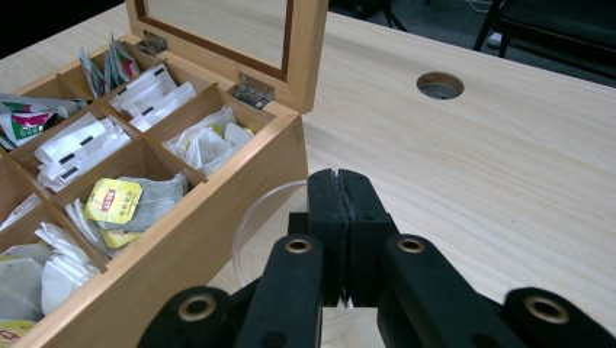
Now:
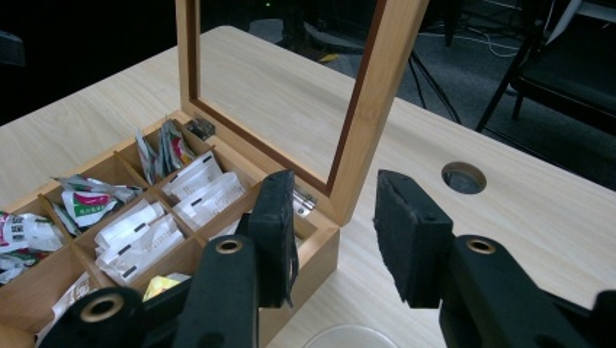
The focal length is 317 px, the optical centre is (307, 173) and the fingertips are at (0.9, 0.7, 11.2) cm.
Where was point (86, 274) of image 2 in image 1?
[33, 194]
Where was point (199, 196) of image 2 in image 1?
[151, 106]
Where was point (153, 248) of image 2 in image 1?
[97, 154]
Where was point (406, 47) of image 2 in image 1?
out of view
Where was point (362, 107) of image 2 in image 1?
out of view
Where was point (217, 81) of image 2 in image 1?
out of view
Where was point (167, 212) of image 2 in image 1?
[116, 124]
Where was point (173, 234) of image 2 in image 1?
[120, 138]
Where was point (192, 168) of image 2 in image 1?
[142, 81]
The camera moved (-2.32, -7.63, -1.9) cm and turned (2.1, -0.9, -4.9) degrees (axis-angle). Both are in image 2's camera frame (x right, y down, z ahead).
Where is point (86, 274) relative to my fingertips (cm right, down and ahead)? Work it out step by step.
In image 1: (33, 194)
Lens distortion: small
With the camera's turn undone = (33, 194) rotated by (-2.1, 0.9, 4.9) degrees = (40, 182)
Shift in y = 182 − 274 = -92 px
Pixels from centre = 182 − 173 = 9 px
Depth = (focal length × move down − pixels from centre × move ahead) / shift = (317 × (-7.63) − 9 × (-1.9)) / (-92) = (-2418.71 − (-17.1)) / (-92) = -2401.61 / (-92) = 26.1 cm
Right of the camera ≈ -18.4 cm
Down from the camera ≈ 8.5 cm
Offset = (right, down, depth) − fingertips = (-18.4, 8.5, 26.1) − (0.9, 0.7, 11.2) = (-19.3, 7.8, 14.9) cm
Between the fingers? no
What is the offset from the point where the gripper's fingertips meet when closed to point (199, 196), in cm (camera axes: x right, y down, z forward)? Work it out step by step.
In image 1: (151, 106)
Lens distortion: small
With the camera's turn undone = (151, 106) rotated by (-2.1, 0.9, 4.9) degrees = (164, 106)
Shift in y = 106 − 196 = -90 px
Pixels from centre = 106 − 173 = -67 px
Depth = (focal length × move down − pixels from centre × move ahead) / shift = (317 × (-7.63) − (-67) × (-1.9)) / (-90) = (-2418.71 − 127.3) / (-90) = -2546.01 / (-90) = 28.3 cm
Right of the camera = (x − centre x) × depth / focal length = (199 − 307) × 28.3 / 317 = -9.6 cm
Down from the camera = (y − centre y) × depth / focal length = (196 − 173) × 28.3 / 317 = 2.1 cm
Offset = (right, down, depth) − fingertips = (-9.6, 2.1, 28.3) − (0.9, 0.7, 11.2) = (-10.5, 1.4, 17.1) cm
Between the fingers? no
